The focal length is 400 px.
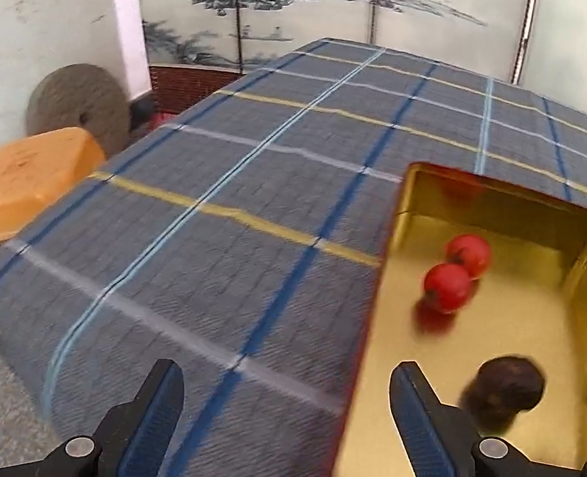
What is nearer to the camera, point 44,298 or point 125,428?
point 125,428

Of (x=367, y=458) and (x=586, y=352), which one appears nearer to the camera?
(x=367, y=458)

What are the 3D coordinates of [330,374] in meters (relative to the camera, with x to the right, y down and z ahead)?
(0.020, 0.073, 0.209)

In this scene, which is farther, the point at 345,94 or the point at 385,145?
the point at 345,94

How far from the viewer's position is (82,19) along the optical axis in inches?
50.47

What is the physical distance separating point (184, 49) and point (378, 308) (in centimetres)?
156.3

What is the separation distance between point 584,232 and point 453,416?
261mm

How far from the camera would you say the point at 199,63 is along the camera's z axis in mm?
1497

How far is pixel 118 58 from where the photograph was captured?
59.97 inches

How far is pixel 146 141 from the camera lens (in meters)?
0.402

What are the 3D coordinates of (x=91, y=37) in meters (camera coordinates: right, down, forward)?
(-0.818, -0.837, 1.358)

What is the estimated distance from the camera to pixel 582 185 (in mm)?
367

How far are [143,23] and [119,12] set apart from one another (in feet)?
0.440

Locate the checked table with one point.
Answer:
[218, 290]

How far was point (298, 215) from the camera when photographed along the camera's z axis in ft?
1.014

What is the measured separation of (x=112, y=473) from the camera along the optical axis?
63mm

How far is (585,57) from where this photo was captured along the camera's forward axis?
72.3cm

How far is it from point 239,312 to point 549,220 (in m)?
0.239
